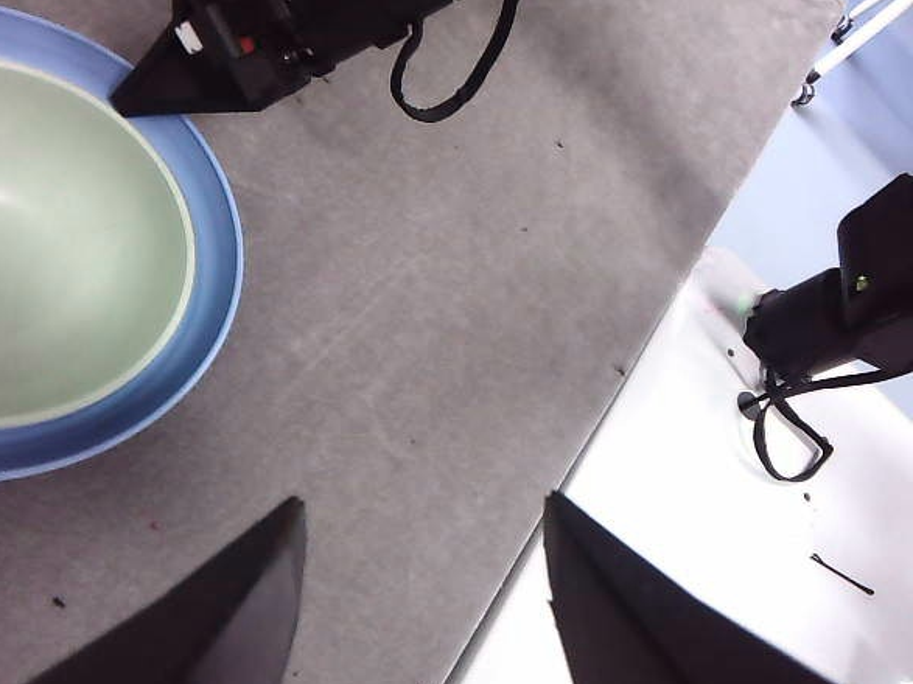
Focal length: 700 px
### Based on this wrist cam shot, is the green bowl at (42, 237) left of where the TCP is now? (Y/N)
Y

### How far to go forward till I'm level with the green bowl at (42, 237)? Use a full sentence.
Projected onto the approach axis, the distance from the fingertips to the green bowl at (42, 237) comes to 196 mm.

